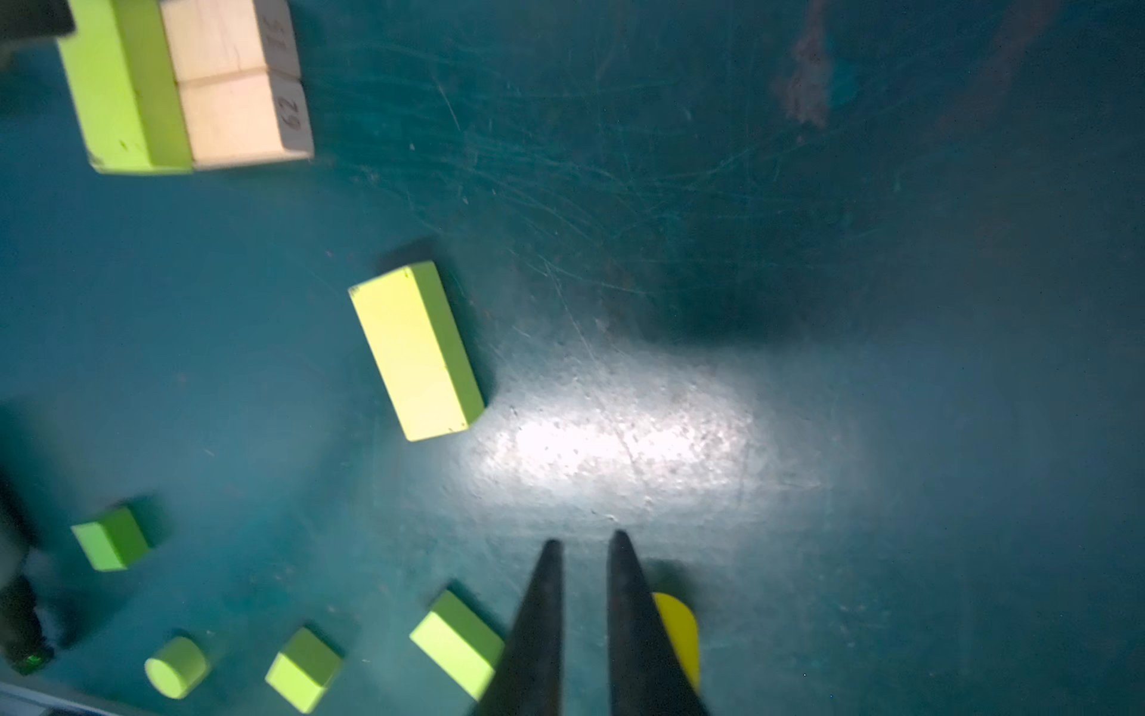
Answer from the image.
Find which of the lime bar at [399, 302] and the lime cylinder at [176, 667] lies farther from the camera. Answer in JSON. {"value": "lime cylinder"}
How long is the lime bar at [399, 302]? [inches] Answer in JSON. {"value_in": 2.4}
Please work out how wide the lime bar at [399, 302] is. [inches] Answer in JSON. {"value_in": 1.3}
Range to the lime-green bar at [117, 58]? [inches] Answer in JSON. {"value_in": 5.3}
